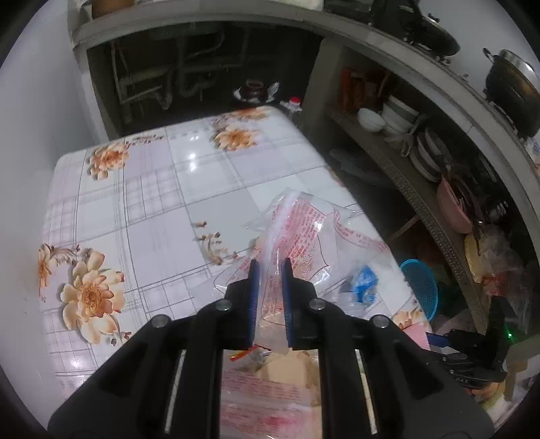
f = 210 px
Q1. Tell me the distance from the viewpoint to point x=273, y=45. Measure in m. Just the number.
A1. 0.928

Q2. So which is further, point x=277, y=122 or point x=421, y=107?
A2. point x=421, y=107

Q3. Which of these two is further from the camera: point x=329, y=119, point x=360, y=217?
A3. point x=329, y=119

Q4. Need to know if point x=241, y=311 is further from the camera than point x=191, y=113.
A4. no

